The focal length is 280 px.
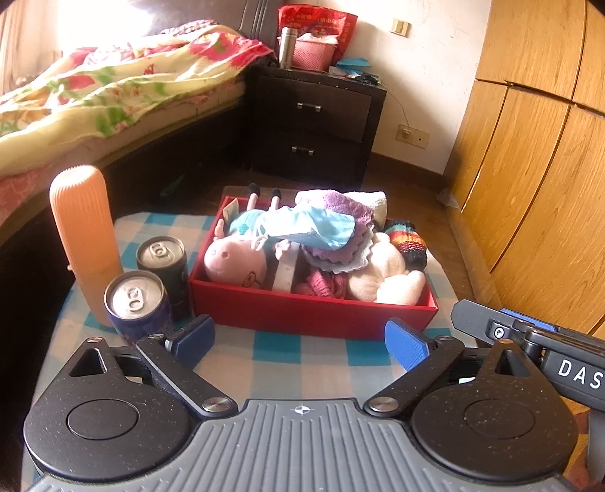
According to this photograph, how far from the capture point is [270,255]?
1.177 ft

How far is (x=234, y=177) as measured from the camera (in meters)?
1.173

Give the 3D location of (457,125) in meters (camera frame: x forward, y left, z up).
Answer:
(1.177, -0.801, 0.675)

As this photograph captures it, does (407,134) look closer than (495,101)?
No

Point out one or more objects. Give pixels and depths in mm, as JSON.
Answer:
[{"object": "blue-checked tablecloth", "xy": [287, 352], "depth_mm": 310}, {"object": "shallow red cardboard box", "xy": [302, 310], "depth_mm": 297}]

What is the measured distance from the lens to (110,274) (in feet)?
0.785

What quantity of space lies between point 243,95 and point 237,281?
993 millimetres

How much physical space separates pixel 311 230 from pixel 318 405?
0.247 metres

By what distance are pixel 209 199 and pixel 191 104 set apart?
40.4 cm

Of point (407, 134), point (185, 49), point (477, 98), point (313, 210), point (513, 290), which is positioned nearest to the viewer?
point (313, 210)

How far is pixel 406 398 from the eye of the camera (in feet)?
0.210

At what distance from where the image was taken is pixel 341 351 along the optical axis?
32.1cm

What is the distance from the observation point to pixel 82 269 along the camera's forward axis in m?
0.210

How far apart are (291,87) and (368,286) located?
0.927 meters

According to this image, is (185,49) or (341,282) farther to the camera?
(185,49)

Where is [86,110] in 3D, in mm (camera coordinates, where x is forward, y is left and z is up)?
(355, 397, 270)

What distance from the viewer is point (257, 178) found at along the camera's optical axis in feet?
3.898

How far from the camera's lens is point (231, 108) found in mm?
937
